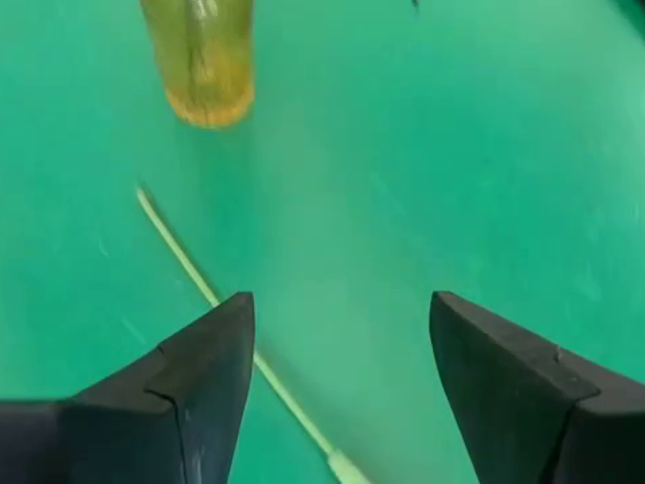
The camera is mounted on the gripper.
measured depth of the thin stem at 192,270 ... 264mm
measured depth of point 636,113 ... 358mm
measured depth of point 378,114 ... 327mm
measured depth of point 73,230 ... 266mm
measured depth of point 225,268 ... 267mm
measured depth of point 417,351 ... 260mm
